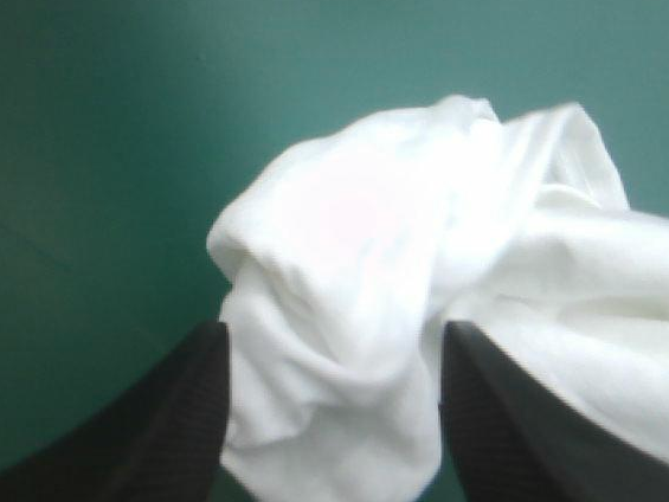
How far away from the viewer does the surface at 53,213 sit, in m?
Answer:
0.245
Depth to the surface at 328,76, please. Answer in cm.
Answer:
24.4
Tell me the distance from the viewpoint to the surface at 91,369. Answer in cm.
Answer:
23.1
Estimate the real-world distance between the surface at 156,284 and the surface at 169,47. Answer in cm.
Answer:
10.5
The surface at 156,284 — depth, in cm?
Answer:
23.5
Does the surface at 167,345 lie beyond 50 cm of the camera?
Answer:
No.
